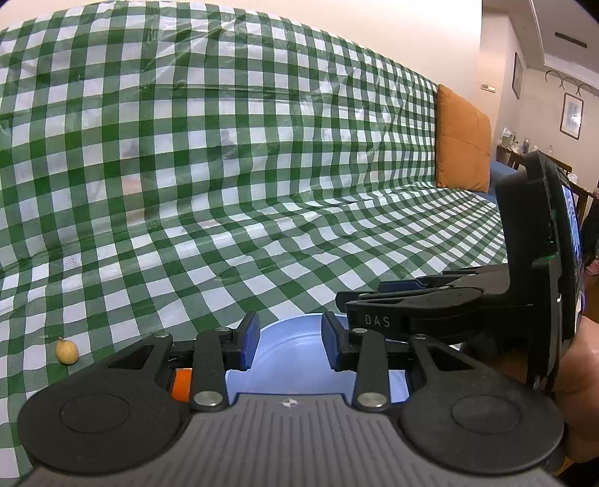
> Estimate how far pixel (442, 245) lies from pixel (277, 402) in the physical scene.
0.603 m
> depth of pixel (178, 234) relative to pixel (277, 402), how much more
0.367 m
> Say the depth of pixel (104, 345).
0.234 m
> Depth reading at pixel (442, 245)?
0.557 m
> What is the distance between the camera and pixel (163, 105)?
0.372 m
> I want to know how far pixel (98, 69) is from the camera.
0.284 m
